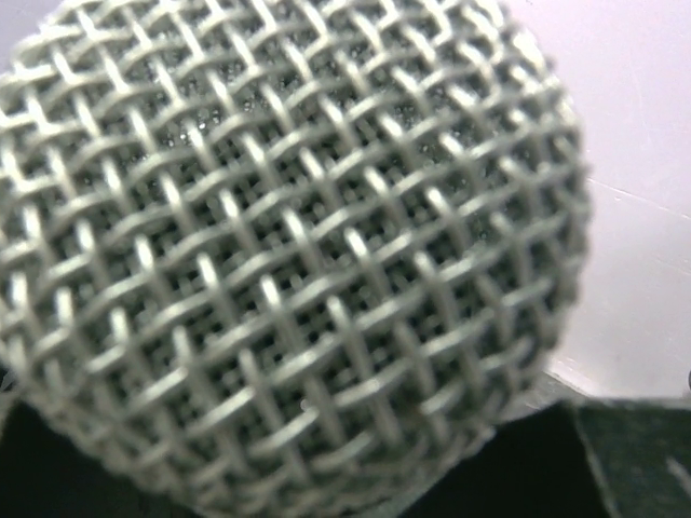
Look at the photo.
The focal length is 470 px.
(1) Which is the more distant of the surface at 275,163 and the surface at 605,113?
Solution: Probably the surface at 605,113.
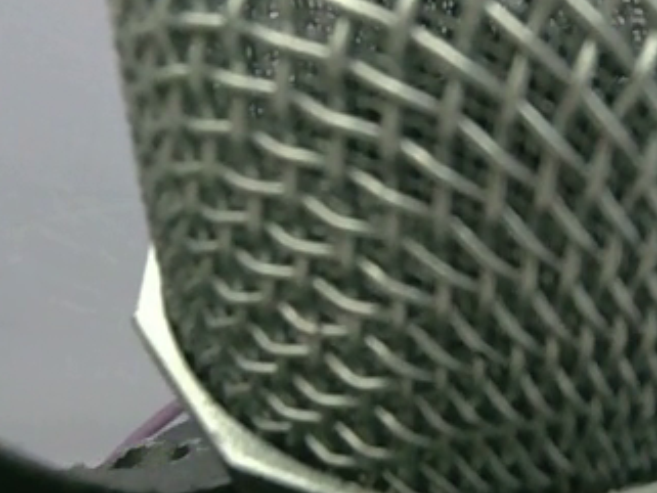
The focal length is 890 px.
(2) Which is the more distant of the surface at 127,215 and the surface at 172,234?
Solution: Probably the surface at 127,215.
